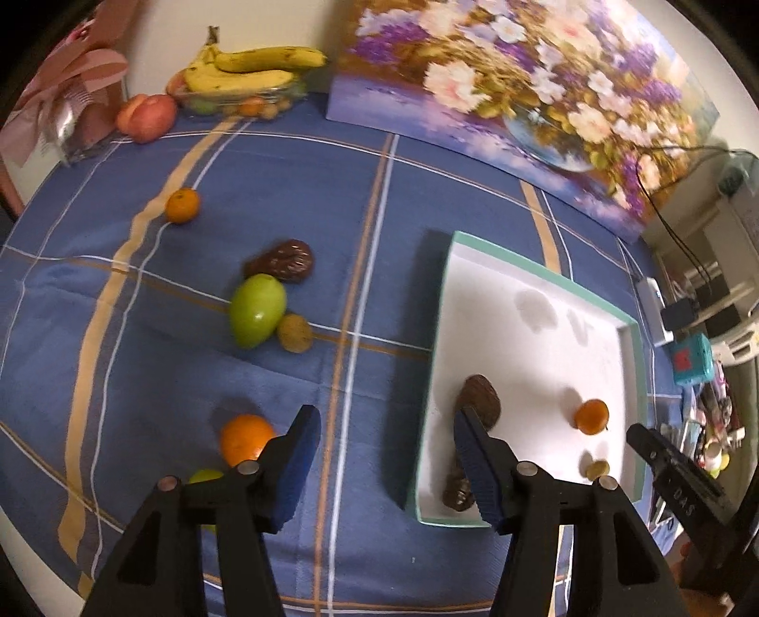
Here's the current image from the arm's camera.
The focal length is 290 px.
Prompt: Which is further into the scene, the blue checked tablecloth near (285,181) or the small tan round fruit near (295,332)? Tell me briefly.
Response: The blue checked tablecloth is the farther one.

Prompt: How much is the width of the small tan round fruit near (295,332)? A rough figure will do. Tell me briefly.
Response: Something like 0.02 m.

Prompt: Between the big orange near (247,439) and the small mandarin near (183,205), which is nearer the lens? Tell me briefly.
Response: It looks like the big orange is nearer.

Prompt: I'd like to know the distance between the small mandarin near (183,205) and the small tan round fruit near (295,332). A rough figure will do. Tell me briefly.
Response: Roughly 0.16 m in a straight line.

